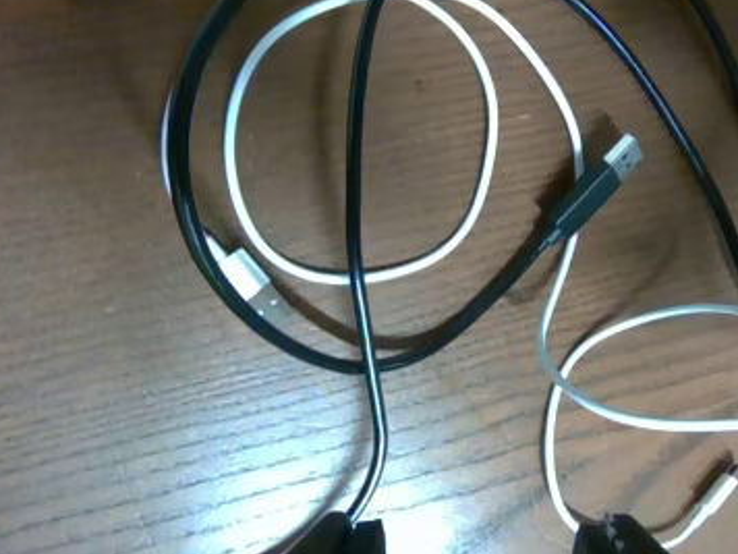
Question: Pixel <19, 432> vs pixel <556, 465>, which is nearer the lens? Format: JSON
Answer: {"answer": "pixel <19, 432>"}

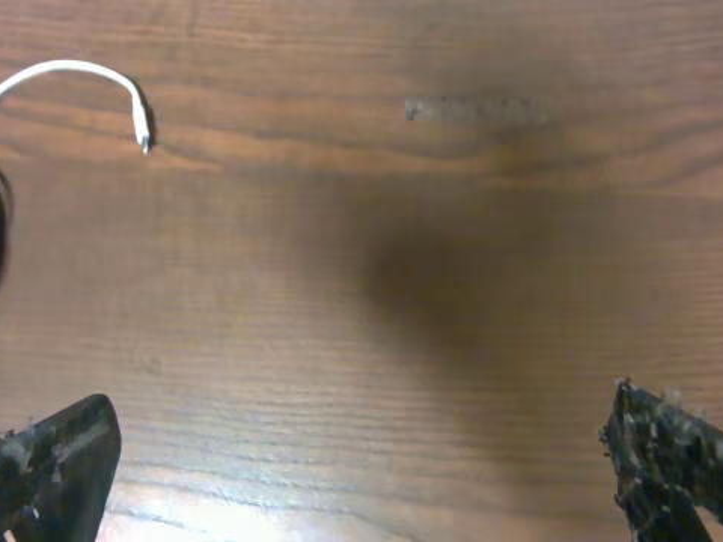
Question: Pixel <347, 471> vs pixel <45, 107>, which is nearer the lens? Format: JSON
Answer: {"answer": "pixel <347, 471>"}

